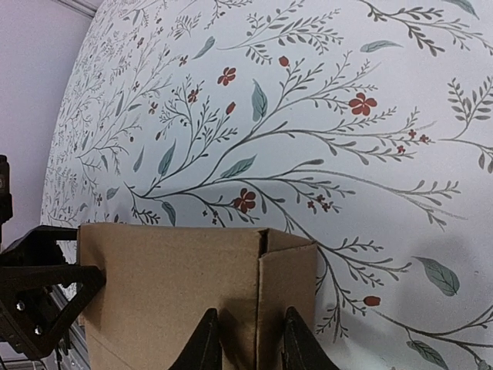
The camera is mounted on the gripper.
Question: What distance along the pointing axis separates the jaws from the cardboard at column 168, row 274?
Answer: The cardboard at column 168, row 274 is 20 millimetres ahead.

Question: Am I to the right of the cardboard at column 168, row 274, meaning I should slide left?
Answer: Yes.

